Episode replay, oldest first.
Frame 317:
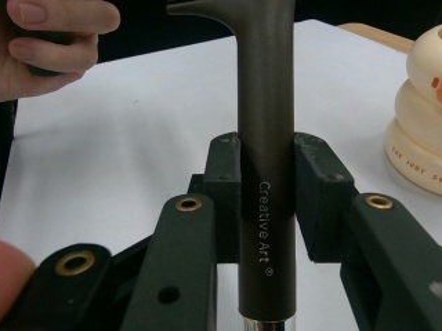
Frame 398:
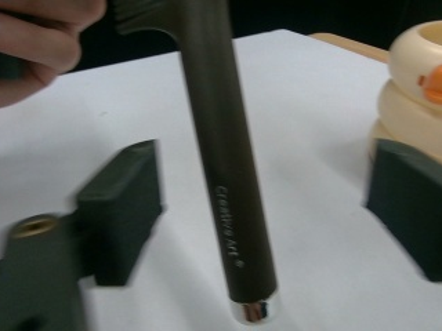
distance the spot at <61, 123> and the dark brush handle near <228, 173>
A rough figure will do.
As the crow flies, the spot at <61, 123> to the dark brush handle near <228, 173> is 12 in.
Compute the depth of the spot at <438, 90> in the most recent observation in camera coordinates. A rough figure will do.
Along the camera's viewing axis, the spot at <438, 90> in the most recent observation is 6 in out.
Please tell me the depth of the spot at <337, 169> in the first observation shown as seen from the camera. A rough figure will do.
The spot at <337, 169> in the first observation shown has a depth from the camera of 3 in.
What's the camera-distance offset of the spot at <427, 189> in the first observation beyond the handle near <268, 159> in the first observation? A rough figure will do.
From the camera, the spot at <427, 189> in the first observation is more distant than the handle near <268, 159> in the first observation by 5 in.
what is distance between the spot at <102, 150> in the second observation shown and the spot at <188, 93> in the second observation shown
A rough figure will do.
A straight line from the spot at <102, 150> in the second observation shown to the spot at <188, 93> in the second observation shown would be 8 in long.
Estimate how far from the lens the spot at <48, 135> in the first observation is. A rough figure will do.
From the look of it, the spot at <48, 135> in the first observation is 13 in from the camera.
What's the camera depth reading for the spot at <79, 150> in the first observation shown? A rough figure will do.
The estimated depth of the spot at <79, 150> in the first observation shown from the camera is 12 in.
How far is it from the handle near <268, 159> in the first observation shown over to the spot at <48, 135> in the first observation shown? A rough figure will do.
The segment joining the handle near <268, 159> in the first observation shown and the spot at <48, 135> in the first observation shown has a length of 12 in.
